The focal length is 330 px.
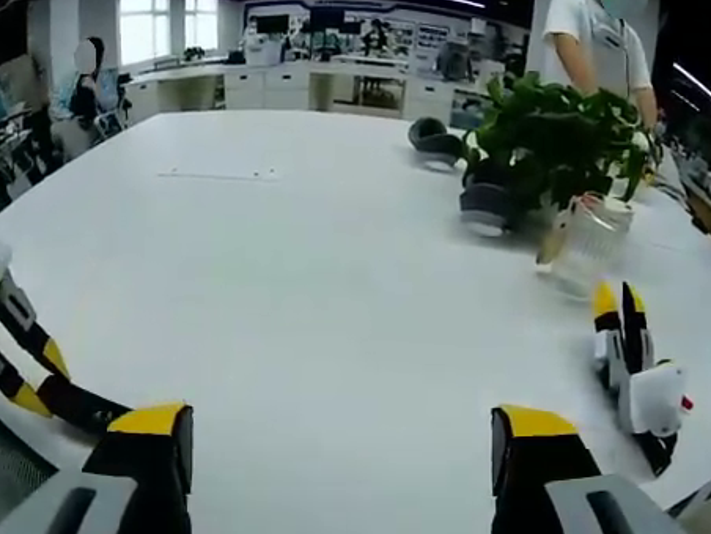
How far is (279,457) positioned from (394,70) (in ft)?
8.792

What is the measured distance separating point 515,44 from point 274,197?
15.316 feet

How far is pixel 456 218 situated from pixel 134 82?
2767mm

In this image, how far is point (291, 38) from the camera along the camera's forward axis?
10.692 feet

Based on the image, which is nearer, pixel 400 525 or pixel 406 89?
pixel 400 525

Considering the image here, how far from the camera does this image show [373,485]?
0.719ft

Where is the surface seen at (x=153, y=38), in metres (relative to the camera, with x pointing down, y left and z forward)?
(-2.739, 2.400, 2.724)

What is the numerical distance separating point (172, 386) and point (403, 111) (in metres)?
2.299

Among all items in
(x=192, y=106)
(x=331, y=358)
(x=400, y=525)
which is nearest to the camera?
(x=400, y=525)

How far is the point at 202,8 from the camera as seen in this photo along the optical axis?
3.149 metres

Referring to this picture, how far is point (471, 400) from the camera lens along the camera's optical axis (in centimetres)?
28.6

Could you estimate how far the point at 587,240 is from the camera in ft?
1.163

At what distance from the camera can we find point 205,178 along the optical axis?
23.62 inches

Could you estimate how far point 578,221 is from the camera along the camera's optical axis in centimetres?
36.0

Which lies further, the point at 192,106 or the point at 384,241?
the point at 192,106

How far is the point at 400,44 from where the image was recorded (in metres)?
3.713

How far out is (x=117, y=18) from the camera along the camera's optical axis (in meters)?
2.021

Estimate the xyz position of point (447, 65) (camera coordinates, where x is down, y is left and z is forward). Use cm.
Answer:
(-157.0, -73.5, 218.8)

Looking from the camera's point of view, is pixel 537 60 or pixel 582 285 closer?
pixel 582 285

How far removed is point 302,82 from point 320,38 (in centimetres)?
192.1

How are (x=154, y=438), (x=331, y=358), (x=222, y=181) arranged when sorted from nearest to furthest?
(x=154, y=438) < (x=331, y=358) < (x=222, y=181)

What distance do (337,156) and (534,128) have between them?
1.419 feet

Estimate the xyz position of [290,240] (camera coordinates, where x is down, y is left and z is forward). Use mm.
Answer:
(-37, 91, 458)
